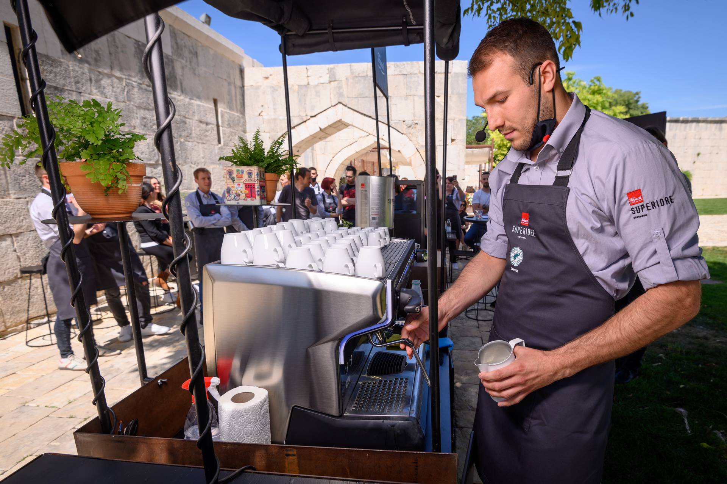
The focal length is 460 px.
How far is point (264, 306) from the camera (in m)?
1.715
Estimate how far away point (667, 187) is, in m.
1.464
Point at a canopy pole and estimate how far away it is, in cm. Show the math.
Location: (179, 235)
Edges: (150, 17), (211, 479)
Size in the image = sqrt((211 - 150)^2 + (479 - 17)^2) = 466 px
Real size ≈ 114.6 cm
Depth = focal length * real size / size in the image = 460 * 114.6 / 466 = 113.1 cm
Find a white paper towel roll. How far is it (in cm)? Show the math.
Location: (245, 415)
Edges: (240, 386), (249, 442)
Size in the image = sqrt((249 - 240)^2 + (442 - 386)^2) = 57 px
Real size ≈ 20.6 cm
Depth = focal length * real size / size in the image = 460 * 20.6 / 57 = 166.2 cm
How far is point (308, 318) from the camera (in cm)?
167.0
